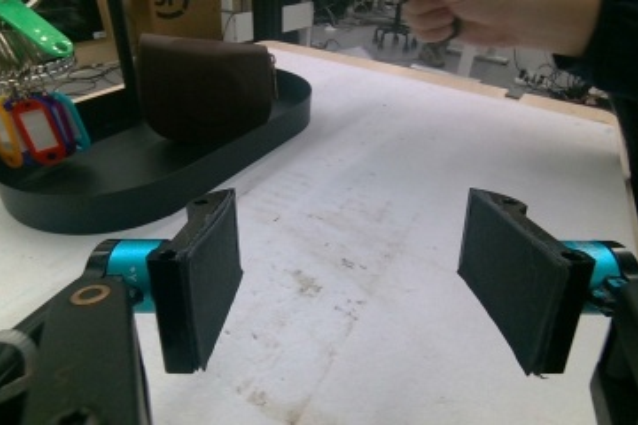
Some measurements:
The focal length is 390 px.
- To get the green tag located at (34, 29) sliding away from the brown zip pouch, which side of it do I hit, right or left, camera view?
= right
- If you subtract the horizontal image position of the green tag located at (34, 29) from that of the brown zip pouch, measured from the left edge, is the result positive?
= yes
